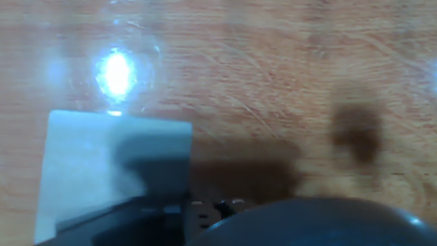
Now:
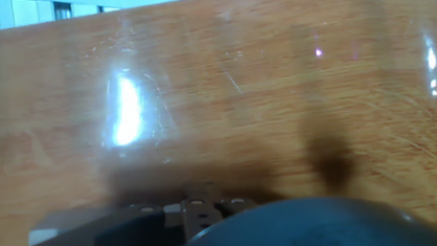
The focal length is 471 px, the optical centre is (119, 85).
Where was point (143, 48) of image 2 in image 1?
out of view
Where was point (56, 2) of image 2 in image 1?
out of view
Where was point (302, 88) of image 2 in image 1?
[142, 28]
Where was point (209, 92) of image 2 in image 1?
[44, 16]
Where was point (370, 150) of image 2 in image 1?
[198, 105]
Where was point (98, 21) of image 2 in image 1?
out of view
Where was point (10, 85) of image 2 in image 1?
out of view
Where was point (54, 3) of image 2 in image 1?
out of view
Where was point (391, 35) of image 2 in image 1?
out of view
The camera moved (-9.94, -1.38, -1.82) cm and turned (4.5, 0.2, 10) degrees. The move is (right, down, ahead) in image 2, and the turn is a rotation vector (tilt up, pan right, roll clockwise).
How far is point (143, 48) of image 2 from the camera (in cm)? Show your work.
Match in image 1: out of view, so can't triangulate
Estimated depth ≈ 28.2 cm
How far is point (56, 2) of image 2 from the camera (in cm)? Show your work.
Match in image 1: out of view, so can't triangulate
Estimated depth ≈ 28.8 cm
